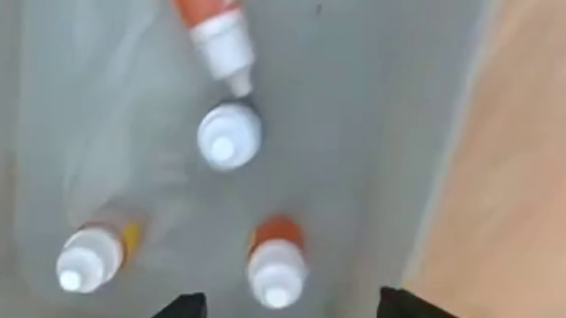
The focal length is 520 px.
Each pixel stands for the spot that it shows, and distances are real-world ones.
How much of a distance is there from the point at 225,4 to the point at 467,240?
11.7 centimetres

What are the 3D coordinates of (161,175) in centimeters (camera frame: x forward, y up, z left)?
(17.9, -0.6, 4.3)

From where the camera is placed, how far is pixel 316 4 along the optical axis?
172mm

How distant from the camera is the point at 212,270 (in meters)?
0.187

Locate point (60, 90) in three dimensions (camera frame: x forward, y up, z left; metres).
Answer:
(0.170, 0.023, 0.074)

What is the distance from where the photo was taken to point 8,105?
0.170 m

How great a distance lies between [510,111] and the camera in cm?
18.2

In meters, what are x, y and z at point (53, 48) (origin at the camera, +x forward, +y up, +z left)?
(0.168, 0.036, 0.075)

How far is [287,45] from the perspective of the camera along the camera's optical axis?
0.570 feet

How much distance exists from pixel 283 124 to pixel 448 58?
0.057 metres

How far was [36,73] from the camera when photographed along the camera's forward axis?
0.553ft

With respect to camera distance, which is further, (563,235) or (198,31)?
(563,235)

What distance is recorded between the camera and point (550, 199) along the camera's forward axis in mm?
189

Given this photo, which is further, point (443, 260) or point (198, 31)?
point (443, 260)

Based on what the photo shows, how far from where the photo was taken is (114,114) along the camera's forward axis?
0.173 m

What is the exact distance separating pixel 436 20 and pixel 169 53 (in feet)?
0.284

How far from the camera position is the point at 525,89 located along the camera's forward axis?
0.181 meters

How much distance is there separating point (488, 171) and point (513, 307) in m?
0.054

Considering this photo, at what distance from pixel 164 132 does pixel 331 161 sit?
58 millimetres

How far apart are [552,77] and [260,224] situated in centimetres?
10.8
